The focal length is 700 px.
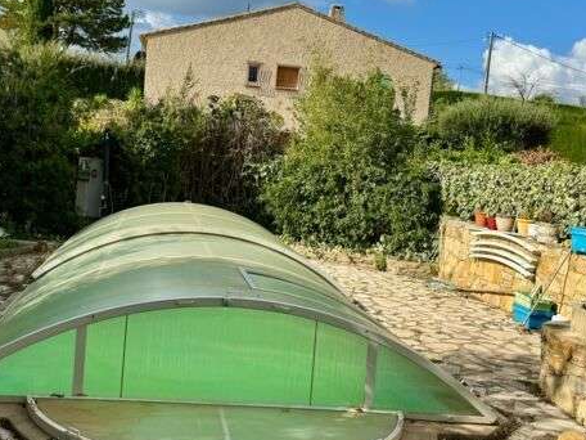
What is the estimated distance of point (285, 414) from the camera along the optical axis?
16.4ft

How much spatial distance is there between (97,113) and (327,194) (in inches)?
226

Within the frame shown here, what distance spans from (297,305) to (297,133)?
11.6 metres

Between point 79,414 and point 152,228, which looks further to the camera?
point 152,228

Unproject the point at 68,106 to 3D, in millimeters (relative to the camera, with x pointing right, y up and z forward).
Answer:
(-4350, 2207, 13196)

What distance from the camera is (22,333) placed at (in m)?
4.63

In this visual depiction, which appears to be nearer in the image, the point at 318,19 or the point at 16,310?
the point at 16,310

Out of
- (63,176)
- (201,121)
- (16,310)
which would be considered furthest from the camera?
(201,121)

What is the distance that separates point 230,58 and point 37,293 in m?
18.9

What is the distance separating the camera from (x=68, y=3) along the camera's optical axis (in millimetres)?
39126

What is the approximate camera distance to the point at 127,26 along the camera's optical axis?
4062cm

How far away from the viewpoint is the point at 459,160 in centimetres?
1451

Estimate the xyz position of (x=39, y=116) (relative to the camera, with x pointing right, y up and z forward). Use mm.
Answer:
(-4649, 1896, 12428)

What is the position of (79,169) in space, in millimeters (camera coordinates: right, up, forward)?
(-4402, 1045, 14028)

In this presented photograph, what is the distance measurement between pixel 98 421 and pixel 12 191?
9039 mm

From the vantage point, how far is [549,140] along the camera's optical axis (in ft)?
70.1

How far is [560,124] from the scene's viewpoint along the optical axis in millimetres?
23518

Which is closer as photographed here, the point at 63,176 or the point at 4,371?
the point at 4,371

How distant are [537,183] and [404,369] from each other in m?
7.08

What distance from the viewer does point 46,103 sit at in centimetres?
1249

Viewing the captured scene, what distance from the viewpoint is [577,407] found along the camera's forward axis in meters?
6.19

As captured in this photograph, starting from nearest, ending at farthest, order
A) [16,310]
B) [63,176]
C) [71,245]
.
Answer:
1. [16,310]
2. [71,245]
3. [63,176]

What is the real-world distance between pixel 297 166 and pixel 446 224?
3530 millimetres
